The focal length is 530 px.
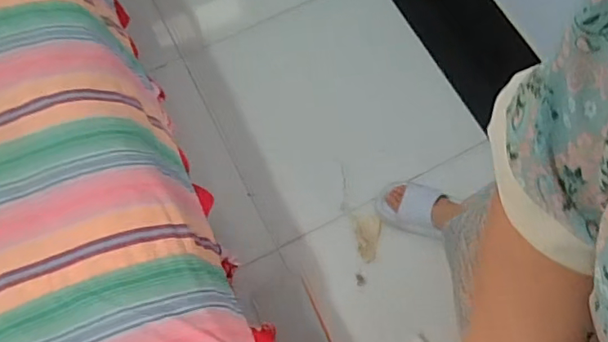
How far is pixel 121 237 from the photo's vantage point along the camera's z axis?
781 millimetres

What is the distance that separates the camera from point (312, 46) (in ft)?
4.93

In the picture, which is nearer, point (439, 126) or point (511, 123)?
point (511, 123)

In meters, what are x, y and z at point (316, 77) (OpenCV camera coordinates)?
(0.037, -0.269, 1.519)

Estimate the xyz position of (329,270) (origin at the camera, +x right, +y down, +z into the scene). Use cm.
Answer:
(6.1, 23.2, 123.1)

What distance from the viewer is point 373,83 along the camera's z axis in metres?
1.55

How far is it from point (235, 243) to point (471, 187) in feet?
1.89

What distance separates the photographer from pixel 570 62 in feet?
0.79

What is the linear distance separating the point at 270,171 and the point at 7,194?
0.75 meters

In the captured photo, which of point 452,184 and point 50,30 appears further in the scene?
point 452,184

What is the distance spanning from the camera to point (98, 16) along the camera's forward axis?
1.05 metres

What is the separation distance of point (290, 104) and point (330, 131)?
0.14m

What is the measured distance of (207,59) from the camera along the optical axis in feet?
4.74

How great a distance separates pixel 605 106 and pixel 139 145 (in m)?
0.77

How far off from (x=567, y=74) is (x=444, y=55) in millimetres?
1429

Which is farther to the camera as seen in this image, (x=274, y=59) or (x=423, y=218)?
(x=274, y=59)

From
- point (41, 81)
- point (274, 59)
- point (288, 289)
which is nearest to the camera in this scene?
point (41, 81)

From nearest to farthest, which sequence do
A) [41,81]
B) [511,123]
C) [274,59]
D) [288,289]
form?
[511,123], [41,81], [288,289], [274,59]

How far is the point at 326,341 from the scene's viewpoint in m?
1.17

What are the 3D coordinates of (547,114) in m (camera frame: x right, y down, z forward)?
(0.122, -0.028, 0.262)

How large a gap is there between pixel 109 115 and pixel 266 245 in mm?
517

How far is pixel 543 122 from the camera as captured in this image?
0.26 meters

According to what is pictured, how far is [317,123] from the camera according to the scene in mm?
1530
